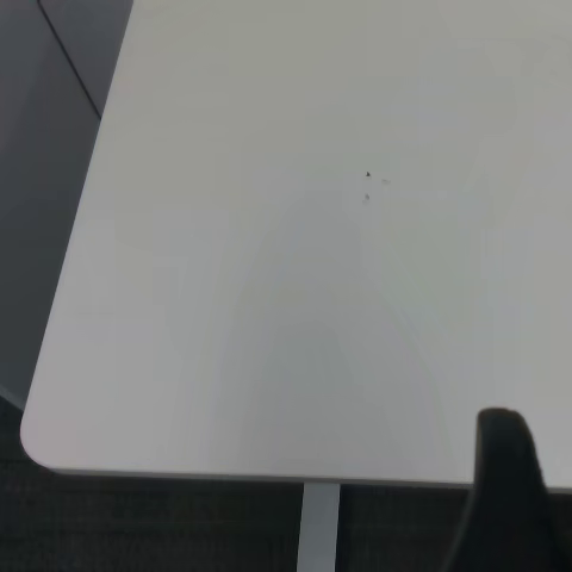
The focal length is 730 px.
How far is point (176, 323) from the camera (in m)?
0.51
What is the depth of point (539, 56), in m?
0.62
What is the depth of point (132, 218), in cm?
55.3
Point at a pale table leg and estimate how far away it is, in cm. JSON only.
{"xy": [318, 528], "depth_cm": 117.7}
